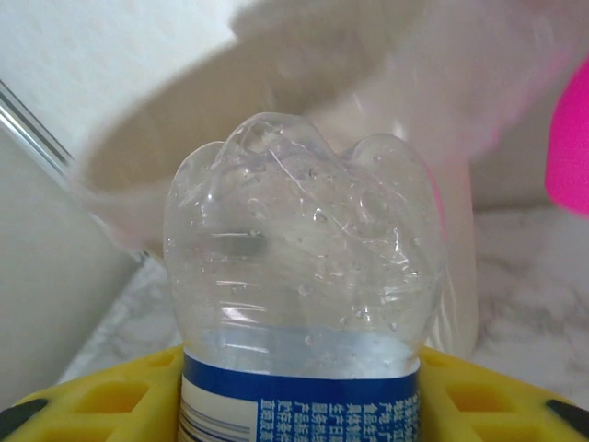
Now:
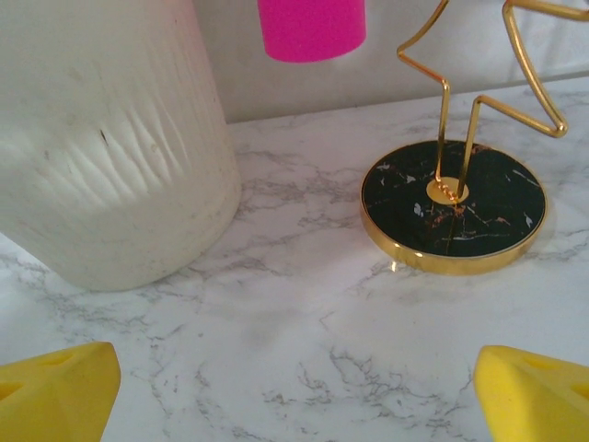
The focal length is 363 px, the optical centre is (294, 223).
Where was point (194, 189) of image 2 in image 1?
[456, 338]
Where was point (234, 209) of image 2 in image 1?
[476, 337]
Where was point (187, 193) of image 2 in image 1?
[450, 345]
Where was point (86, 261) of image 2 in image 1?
hidden
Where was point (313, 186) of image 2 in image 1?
[574, 316]
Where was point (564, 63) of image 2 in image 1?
out of view
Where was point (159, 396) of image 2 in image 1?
out of view
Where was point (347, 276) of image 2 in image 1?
out of view
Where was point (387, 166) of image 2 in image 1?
out of view
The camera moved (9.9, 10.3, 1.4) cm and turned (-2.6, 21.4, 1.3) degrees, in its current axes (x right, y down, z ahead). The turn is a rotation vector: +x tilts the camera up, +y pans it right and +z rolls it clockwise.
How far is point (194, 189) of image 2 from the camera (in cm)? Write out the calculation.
Match in image 1: (456, 338)
Lens distortion: small
With the camera's turn undone = (456, 338) rotated by (2.6, -21.4, -1.3) degrees = (312, 309)
Parallax in y = 309 - 189 = 120 px
Pixels from centre = 309 - 223 = 86 px
Depth = (focal length * move down - pixels from centre * move ahead) / parallax = (363 * 10.3 - 86 * 1.4) / 120 = (3738.9 - 120.4) / 120 = 3618.5 / 120 = 30.2 cm
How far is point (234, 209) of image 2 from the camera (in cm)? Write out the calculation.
Match in image 1: (476, 337)
Lens distortion: small
With the camera's turn undone = (476, 337) rotated by (2.6, -21.4, -1.3) degrees = (328, 306)
Parallax in y = 306 - 209 = 97 px
Pixels from centre = 306 - 223 = 83 px
Depth = (focal length * move down - pixels from centre * move ahead) / parallax = (363 * 10.3 - 83 * 1.4) / 97 = (3738.9 - 116.2) / 97 = 3622.7 / 97 = 37.3 cm
